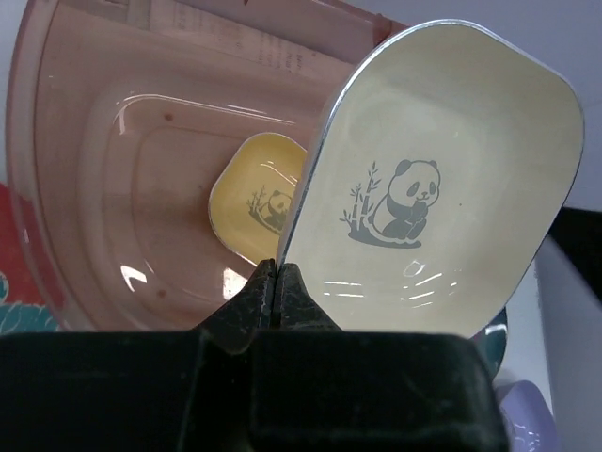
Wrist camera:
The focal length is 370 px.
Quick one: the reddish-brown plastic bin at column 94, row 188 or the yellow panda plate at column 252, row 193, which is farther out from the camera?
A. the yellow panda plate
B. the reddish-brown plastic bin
A
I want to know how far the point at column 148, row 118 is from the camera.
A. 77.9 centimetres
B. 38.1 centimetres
B
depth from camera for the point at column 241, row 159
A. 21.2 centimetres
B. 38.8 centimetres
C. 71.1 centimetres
B
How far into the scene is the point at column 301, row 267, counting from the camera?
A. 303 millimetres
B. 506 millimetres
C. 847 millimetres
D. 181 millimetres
D
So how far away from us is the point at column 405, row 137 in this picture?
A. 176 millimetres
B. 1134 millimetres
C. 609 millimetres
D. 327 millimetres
A
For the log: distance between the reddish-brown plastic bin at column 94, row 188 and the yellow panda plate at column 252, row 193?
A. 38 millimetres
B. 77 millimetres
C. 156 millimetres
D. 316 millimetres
C
